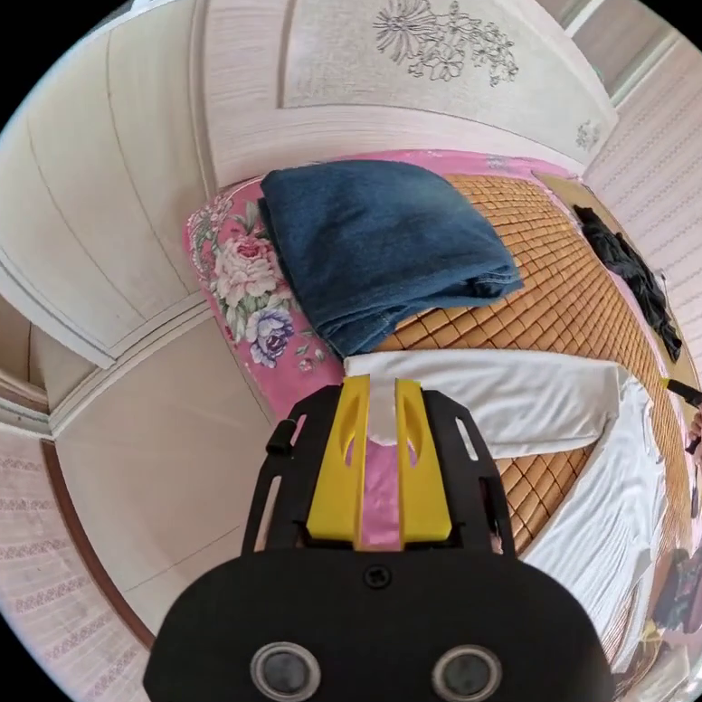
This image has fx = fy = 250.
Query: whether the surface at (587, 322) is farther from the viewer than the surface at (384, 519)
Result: yes
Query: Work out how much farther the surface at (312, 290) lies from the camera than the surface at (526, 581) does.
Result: 22.1cm
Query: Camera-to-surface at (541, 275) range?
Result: 39.0cm
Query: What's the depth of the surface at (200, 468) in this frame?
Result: 64.4cm
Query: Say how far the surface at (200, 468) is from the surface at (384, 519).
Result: 66.9cm
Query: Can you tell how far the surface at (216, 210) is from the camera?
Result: 33.7cm
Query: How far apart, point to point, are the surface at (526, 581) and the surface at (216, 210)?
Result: 47.5cm
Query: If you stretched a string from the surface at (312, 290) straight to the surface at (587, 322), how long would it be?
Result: 52.9cm
